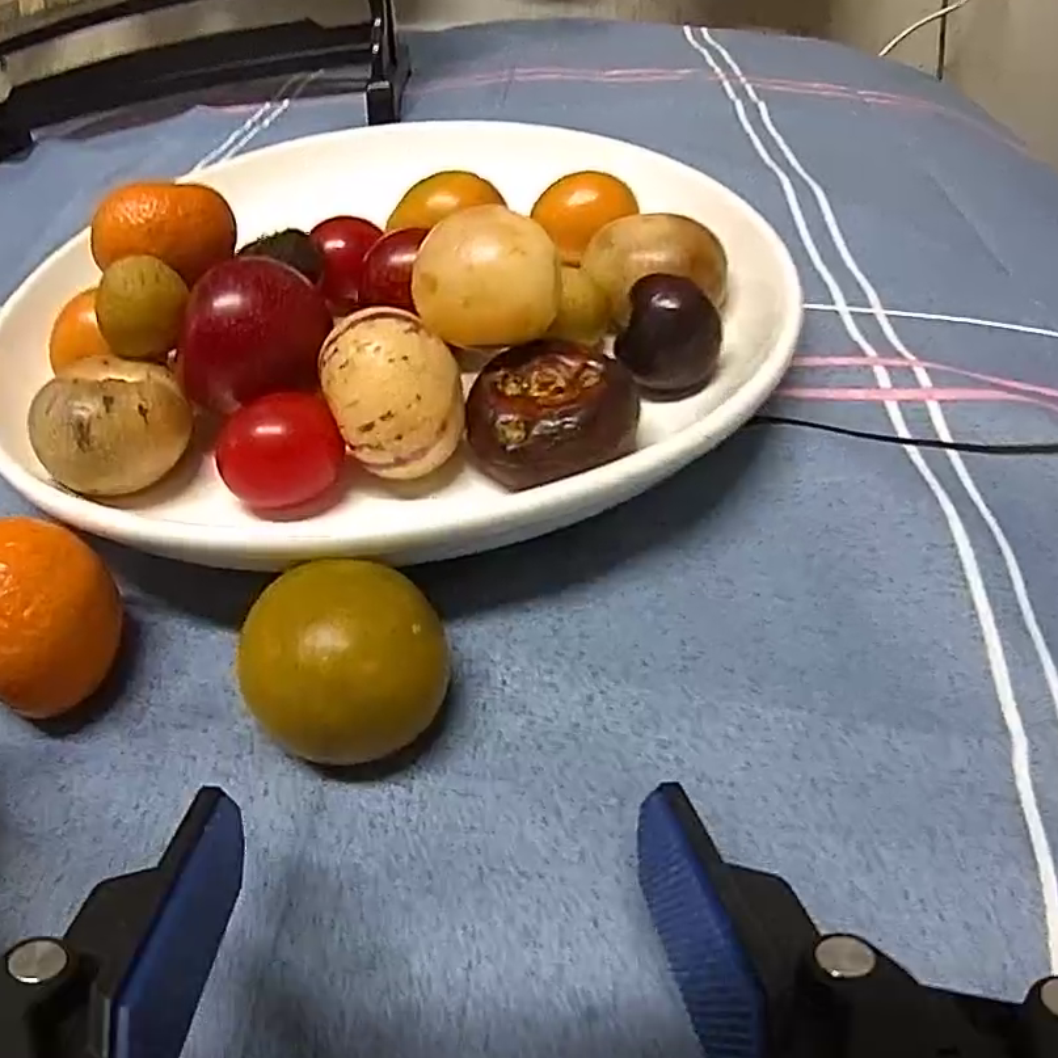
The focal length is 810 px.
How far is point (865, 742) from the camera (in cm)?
14.2
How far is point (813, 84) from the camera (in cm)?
40.1
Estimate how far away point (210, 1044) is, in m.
0.118
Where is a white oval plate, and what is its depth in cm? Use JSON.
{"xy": [307, 181], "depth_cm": 30.7}
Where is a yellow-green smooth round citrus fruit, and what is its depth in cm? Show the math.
Pixel: (342, 648)
Edges: (236, 662), (449, 662)
Size in pixels = 449 - 236 = 213 px
Actual size: about 3.9 cm
Distance from the camera = focal length * actual size / size in pixels = 810 * 3.9 / 213 = 14.8 cm
